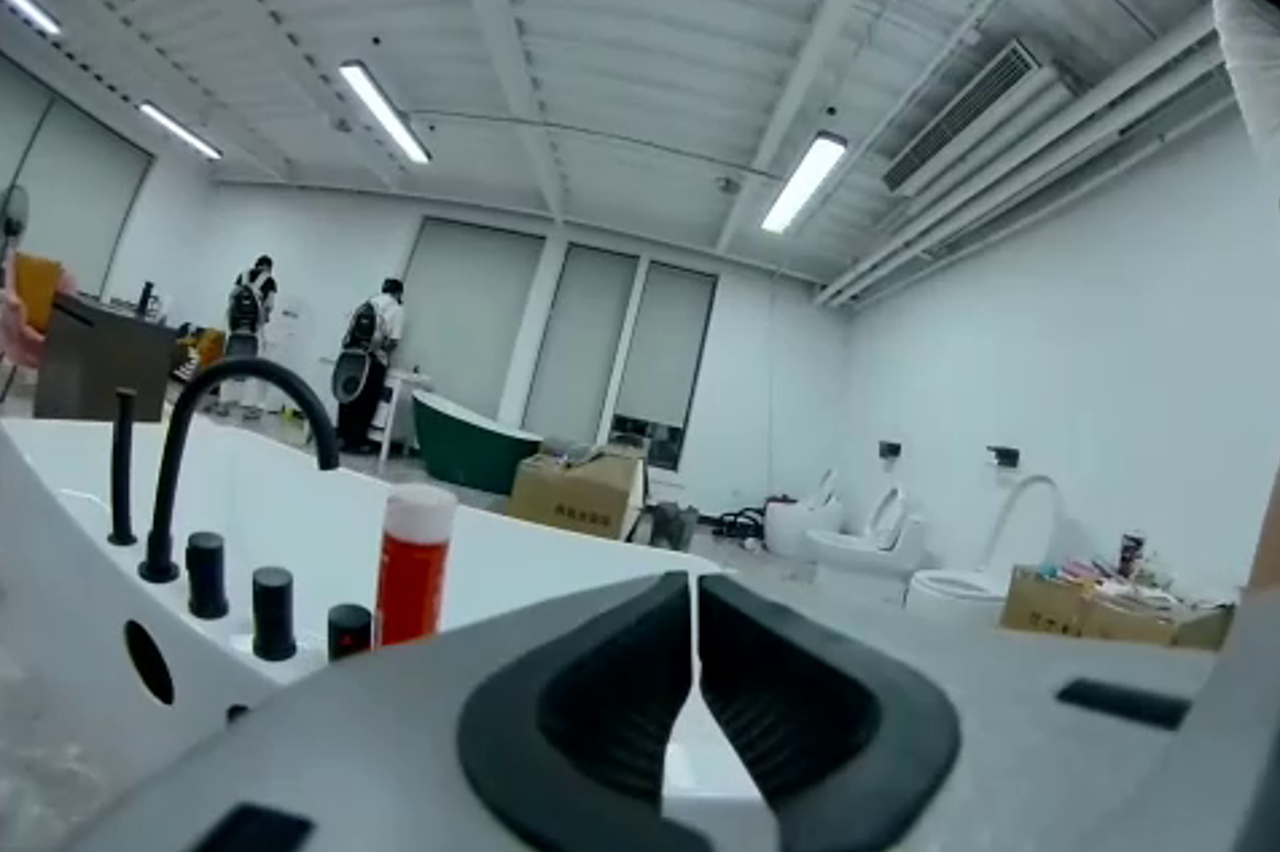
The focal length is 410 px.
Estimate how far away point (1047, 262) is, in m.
1.935
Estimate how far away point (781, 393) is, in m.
4.270
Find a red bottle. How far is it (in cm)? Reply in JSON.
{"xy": [418, 514], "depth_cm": 28.4}
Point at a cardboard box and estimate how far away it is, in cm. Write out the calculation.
Location: (592, 498)
Edge pixels: (512, 493), (641, 493)
Span in the image = 641 - 512 = 129 px
Physical span ≈ 84.2 cm
Depth = focal length * physical span / span in the image = 410 * 84.2 / 129 = 267.6 cm
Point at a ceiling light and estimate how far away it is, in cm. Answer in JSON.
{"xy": [824, 154], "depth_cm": 217.4}
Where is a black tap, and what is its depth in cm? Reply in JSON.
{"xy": [315, 423], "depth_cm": 34.5}
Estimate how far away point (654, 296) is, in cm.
432.0
